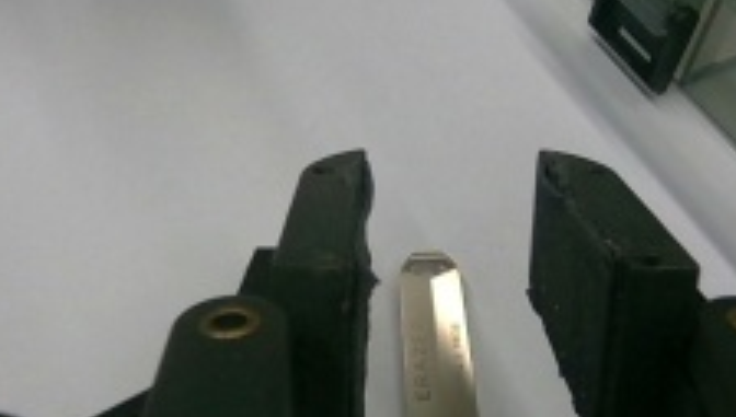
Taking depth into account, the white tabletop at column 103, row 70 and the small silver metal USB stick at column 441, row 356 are 11cm apart.
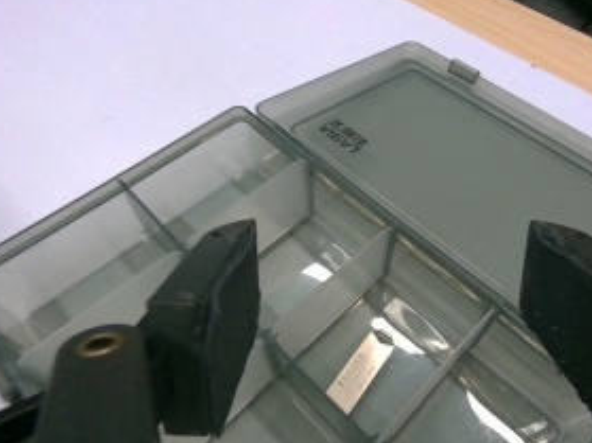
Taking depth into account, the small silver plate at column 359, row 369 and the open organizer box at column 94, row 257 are 13cm apart.
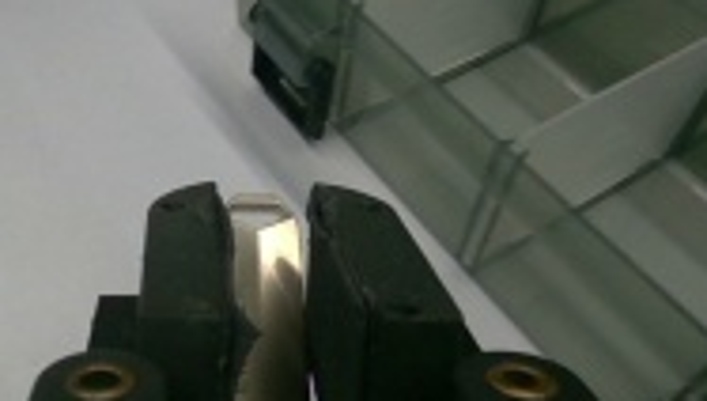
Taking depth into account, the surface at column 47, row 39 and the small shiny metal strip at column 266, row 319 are 16cm apart.
